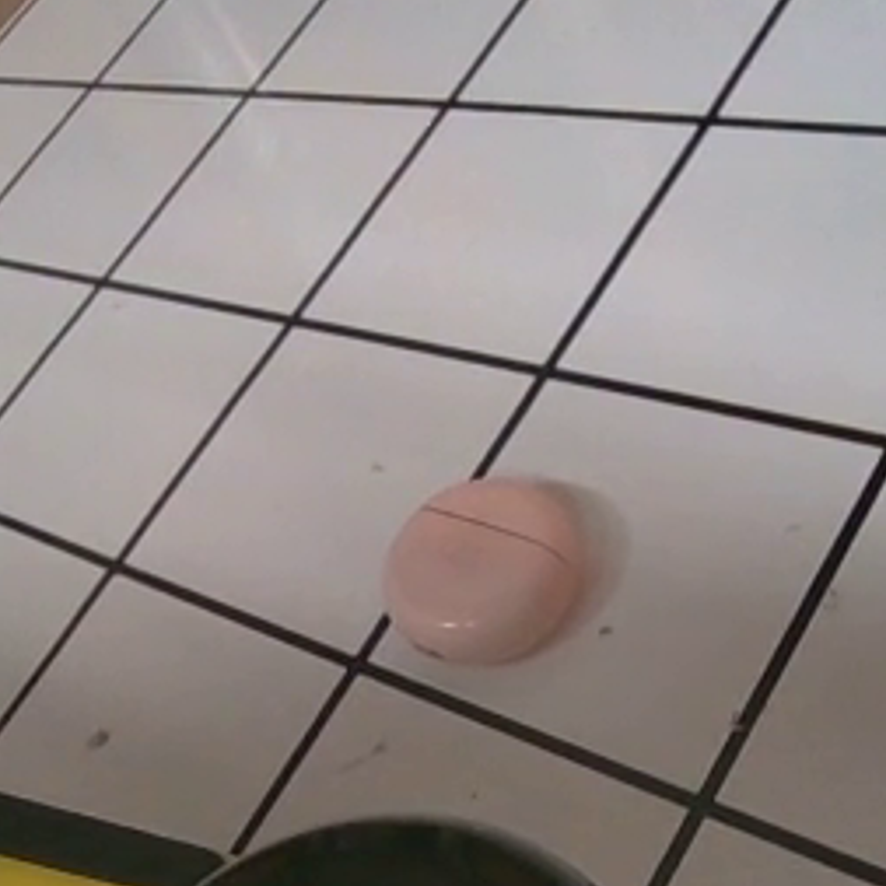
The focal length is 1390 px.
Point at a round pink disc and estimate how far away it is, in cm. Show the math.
Position in the image: (485, 572)
Edge pixels: (386, 572), (583, 572)
Size in pixels = 583 - 386 = 197 px
True size ~ 4.8 cm
Distance = focal length * true size / size in pixels = 1390 * 4.8 / 197 = 33.9 cm
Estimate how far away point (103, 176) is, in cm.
55.9
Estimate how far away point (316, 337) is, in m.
0.440
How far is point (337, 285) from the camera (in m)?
0.449
